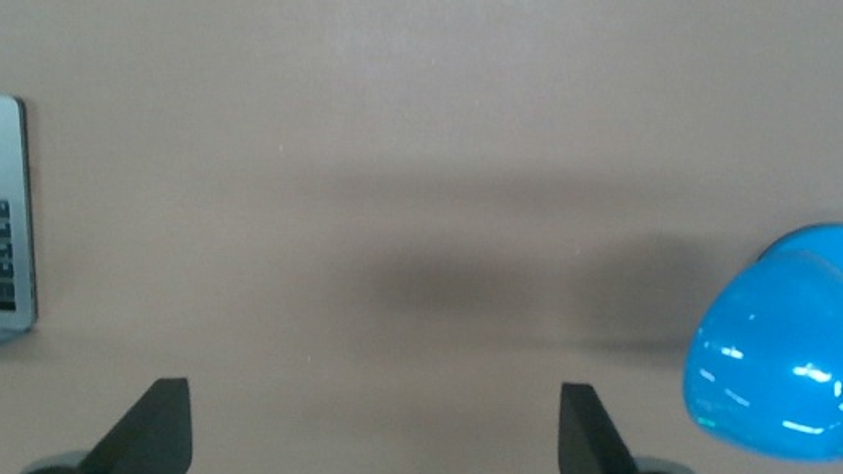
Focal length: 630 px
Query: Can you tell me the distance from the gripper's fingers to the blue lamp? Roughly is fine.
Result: Around 235mm to the blue lamp.
